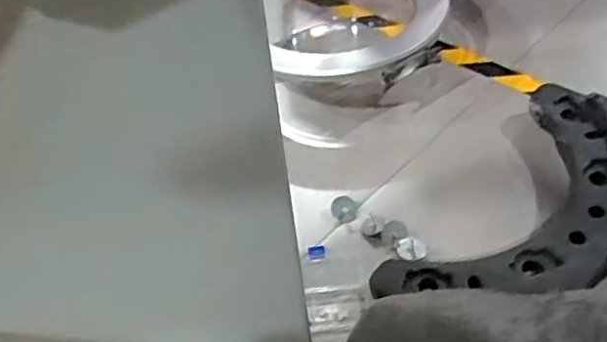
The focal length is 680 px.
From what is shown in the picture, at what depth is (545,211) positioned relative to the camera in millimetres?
1009

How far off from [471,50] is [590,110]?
0.301 metres

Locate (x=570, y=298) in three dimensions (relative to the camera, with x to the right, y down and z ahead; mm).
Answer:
(229, 110, 590)

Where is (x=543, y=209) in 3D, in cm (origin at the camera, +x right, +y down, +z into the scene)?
(35.2, 5.7, 101.2)

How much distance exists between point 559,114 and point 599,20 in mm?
352

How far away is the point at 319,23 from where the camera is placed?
146.5 cm

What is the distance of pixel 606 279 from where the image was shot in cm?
95.0

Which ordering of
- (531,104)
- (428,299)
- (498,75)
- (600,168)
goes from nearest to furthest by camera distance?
(428,299) < (600,168) < (531,104) < (498,75)

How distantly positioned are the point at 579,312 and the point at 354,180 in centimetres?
58.5

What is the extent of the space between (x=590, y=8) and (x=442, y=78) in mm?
349

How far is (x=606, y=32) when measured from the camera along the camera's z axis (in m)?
1.351

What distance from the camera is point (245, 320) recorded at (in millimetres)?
212

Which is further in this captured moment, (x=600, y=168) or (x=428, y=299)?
(x=600, y=168)

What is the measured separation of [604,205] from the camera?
980 millimetres

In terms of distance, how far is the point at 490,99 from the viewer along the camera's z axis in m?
1.233

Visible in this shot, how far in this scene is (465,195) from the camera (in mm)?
1077

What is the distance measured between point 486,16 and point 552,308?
3.124 ft

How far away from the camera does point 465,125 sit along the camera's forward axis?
1.200m

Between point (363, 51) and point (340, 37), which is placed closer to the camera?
point (363, 51)

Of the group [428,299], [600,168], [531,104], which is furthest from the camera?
[531,104]

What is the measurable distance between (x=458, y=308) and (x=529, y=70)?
0.775 metres

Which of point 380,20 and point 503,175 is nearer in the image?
point 503,175

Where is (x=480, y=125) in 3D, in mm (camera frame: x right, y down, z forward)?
(309, -79, 1203)
